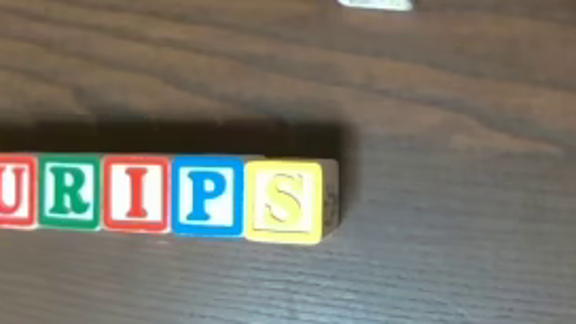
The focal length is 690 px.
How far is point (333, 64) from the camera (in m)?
0.28
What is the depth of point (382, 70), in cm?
27.5
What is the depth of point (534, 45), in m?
0.26
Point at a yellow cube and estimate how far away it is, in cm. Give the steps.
Location: (289, 187)
Edge pixels: (290, 241), (292, 161)
Apparent size = √((292 - 290)² + (241 - 161)²) = 80 px
True size ≈ 3.0 cm
Depth = focal length × true size / apparent size = 690 × 3.0 / 80 = 25.9 cm
